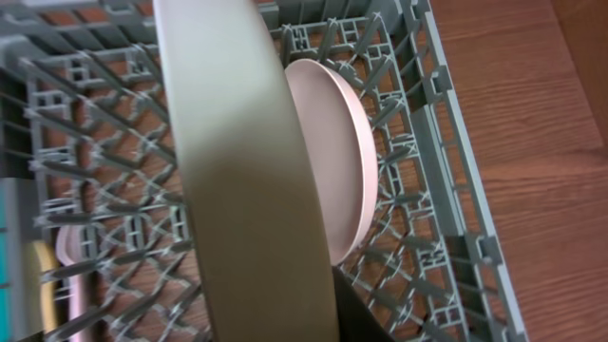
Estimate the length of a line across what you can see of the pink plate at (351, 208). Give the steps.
True size ~ 13.6 cm
Opposite edges: (319, 64), (361, 239)
Size in the image = sqrt((361 - 319)**2 + (239 - 64)**2) = 180 px
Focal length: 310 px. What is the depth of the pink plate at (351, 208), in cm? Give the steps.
Distance = focal length * true size / size in the image = 310 * 13.6 / 180 = 23.4 cm
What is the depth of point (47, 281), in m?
0.304
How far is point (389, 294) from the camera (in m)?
0.376
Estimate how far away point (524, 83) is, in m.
0.451
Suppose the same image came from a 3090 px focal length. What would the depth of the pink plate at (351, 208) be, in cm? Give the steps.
Distance = focal length * true size / size in the image = 3090 * 13.6 / 180 = 233.5 cm
